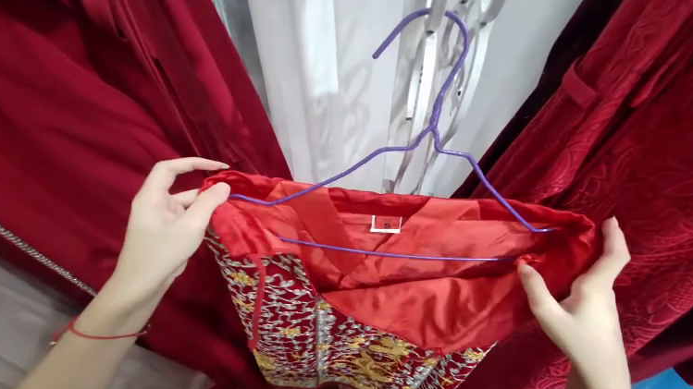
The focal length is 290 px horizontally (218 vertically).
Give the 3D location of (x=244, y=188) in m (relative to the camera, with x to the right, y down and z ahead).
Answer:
(-0.097, -0.006, 0.288)

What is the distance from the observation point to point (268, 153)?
1.775 ft

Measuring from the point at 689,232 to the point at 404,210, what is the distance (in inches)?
8.94

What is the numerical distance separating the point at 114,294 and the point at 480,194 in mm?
511

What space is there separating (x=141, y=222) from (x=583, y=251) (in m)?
0.358

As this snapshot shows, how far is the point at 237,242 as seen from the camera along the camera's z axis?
22.7 centimetres

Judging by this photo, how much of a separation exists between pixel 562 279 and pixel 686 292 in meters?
0.108

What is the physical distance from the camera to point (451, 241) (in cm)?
30.4

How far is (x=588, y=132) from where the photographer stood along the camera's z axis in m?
0.266

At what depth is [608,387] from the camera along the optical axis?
0.179 meters

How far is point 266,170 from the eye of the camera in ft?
1.756

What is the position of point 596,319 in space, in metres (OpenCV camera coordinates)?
(0.190, 0.126, 0.198)

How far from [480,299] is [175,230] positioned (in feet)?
0.980

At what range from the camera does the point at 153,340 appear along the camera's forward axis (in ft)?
1.880

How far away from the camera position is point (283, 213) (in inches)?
11.57

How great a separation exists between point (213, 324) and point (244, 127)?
1.718 feet

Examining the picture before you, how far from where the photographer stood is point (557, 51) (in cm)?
41.8

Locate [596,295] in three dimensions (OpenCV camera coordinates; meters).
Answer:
(0.196, 0.104, 0.207)
